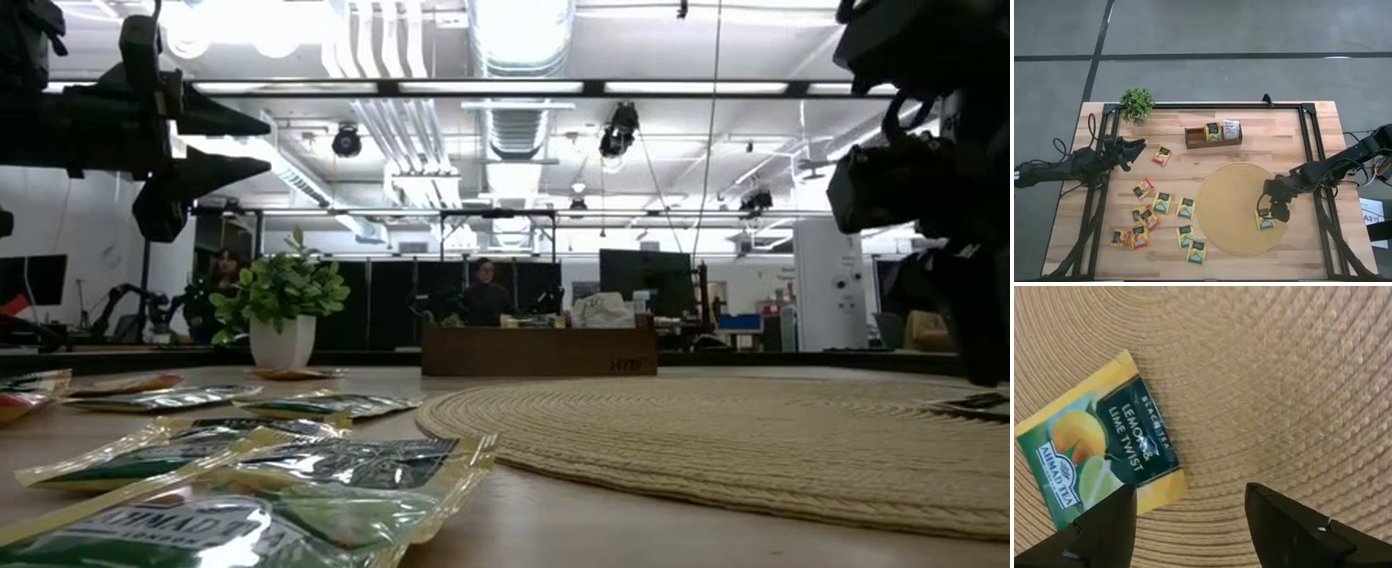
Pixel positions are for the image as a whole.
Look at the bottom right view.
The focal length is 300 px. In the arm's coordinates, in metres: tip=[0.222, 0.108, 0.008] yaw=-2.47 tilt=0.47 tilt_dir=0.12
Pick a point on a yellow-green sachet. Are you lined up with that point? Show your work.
Yellow-green sachet: at (1099, 454)
Going straight down, the gripper lands at: (1208, 490)
Offset right in the picture ~ -0.051 m
Offset up in the picture ~ 0.013 m
Picture right, in the arm's axes = (cos(yaw), sin(yaw)) = (cos(-2.47), sin(-2.47)) = (-0.783, -0.622)
Picture up, in the arm's axes = (-sin(yaw), cos(yaw)) = (0.622, -0.783)
Move = offset right * picture right + offset up * picture up = -0.051 * (-0.783, -0.622) + 0.013 * (0.622, -0.783) = (0.048, 0.022) m
New position = tip + move = (0.222, 0.108) + (0.048, 0.022) = (0.270, 0.130) m
Length of the move = sqrt(0.048**2 + 0.022**2) = 0.053 m
Lined up (within 0.02 m)? 0.053 >= 0.02, so no
